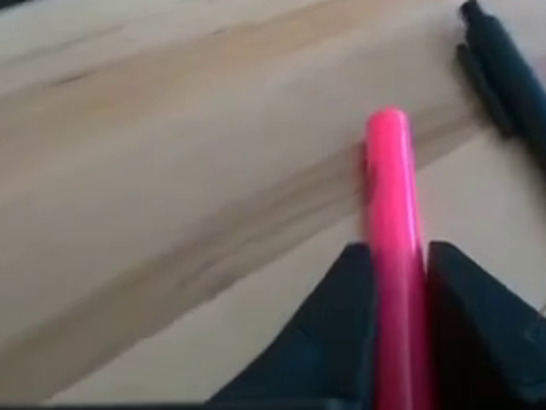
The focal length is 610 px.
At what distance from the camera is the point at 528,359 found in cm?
6.2

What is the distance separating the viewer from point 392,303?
93 mm

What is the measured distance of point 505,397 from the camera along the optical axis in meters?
0.059

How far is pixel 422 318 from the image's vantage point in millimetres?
90

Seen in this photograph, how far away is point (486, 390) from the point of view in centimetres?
6.5

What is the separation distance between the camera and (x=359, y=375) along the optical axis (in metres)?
0.064

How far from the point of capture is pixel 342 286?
8.6cm

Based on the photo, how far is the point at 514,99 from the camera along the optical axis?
146 mm

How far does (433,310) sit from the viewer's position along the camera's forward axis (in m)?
0.087
